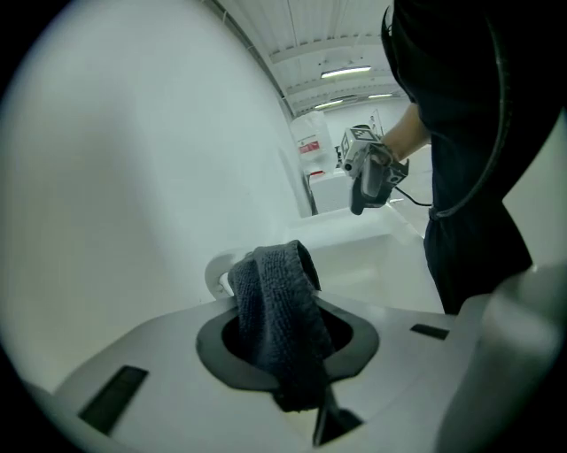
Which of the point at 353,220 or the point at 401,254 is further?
the point at 353,220

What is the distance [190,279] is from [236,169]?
0.353 metres

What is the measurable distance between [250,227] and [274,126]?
115.9 centimetres

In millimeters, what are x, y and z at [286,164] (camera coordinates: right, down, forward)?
(18, -556, 1162)

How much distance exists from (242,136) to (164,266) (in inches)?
21.74

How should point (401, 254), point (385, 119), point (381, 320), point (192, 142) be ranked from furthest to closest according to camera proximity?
point (385, 119)
point (401, 254)
point (192, 142)
point (381, 320)

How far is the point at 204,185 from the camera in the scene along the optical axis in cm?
28.0

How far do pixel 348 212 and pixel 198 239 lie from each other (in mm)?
582

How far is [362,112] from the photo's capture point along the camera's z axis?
3527 mm

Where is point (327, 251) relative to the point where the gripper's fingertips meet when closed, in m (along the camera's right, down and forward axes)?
(0.152, 0.049, 0.373)

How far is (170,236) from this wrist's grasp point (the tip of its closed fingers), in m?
0.220

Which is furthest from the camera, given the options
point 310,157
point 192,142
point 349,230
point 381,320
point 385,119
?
point 385,119

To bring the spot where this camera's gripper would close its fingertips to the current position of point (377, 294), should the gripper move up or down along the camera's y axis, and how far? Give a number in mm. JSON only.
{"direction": "down", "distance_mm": 184}

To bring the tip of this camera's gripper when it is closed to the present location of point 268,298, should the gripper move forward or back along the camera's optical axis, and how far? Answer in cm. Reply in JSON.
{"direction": "back", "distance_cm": 3.9}

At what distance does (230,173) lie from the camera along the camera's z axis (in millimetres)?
383

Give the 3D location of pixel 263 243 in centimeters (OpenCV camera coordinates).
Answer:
(-7.6, 6.9, 47.3)

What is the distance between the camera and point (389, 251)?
0.399 m

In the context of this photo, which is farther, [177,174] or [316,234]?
[316,234]

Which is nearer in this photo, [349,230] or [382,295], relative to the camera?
[382,295]

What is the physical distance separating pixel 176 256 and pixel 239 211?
22.6cm

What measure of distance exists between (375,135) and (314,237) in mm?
411

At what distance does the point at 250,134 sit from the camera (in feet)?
1.880

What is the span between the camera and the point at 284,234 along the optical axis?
2.077 feet

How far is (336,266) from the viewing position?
47.7 cm

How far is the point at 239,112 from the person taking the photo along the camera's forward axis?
510mm

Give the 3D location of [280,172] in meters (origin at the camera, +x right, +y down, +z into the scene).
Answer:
(-0.030, -0.367, 0.910)

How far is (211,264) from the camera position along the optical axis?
0.434 ft
